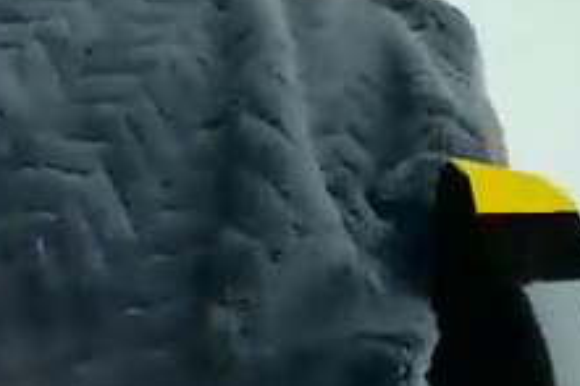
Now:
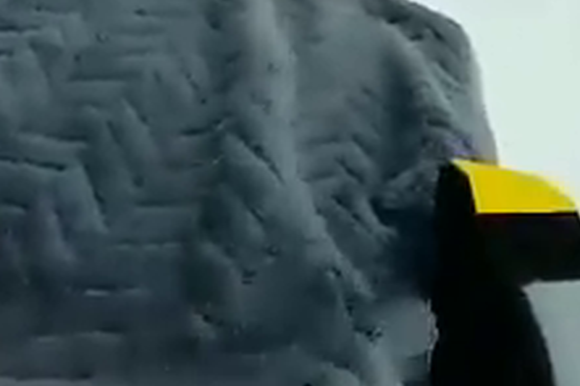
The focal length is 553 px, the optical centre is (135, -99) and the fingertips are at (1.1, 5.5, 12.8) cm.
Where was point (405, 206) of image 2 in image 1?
[403, 197]
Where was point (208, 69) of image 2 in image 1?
[218, 53]
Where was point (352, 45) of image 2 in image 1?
[352, 32]
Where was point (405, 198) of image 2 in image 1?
[403, 189]
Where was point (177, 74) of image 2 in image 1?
[191, 63]
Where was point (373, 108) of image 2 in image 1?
[371, 97]
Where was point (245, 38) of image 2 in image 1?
[255, 14]
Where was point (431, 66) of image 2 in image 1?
[433, 56]
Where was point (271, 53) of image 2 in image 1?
[279, 31]
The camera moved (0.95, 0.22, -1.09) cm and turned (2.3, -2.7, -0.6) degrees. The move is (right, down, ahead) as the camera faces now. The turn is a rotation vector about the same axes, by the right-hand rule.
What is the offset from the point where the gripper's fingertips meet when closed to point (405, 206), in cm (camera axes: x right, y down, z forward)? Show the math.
Match in image 1: (403, 197)
Lens distortion: too large to triangulate
Depth ~ 15.3 cm
Right of the camera ~ 9.3 cm
Down from the camera ~ 10.5 cm
Offset = (right, down, depth) - fingertips = (9.3, 10.5, 15.3) - (1.1, 5.5, 12.8) = (8.2, 5.0, 2.5) cm
If I closed now, would that point be between the fingertips? no
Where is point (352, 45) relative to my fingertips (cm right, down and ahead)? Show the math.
Match in image 1: (352, 32)
Lens distortion: large, but it mostly cancels out here
Corrected for the turn = (352, 32) rotated by (-2.3, 2.7, 0.6) degrees = (384, 61)
Shift in x = 384 - 352 = 32 px
Pixels from centre = 384 - 135 = 249 px
Depth = (focal length * move right - pixels from centre * move ahead) / shift = (553 * 0.95 - 249 * (-1.09)) / 32 = (525.35 - (-271.41)) / 32 = 796.76 / 32 = 24.9 cm
Right of the camera ~ 10.6 cm
Down from the camera ~ 7.1 cm
Offset = (right, down, depth) - fingertips = (10.6, 7.1, 24.9) - (1.1, 5.5, 12.8) = (9.5, 1.6, 12.1) cm
If I closed now, would that point be between the fingertips? no
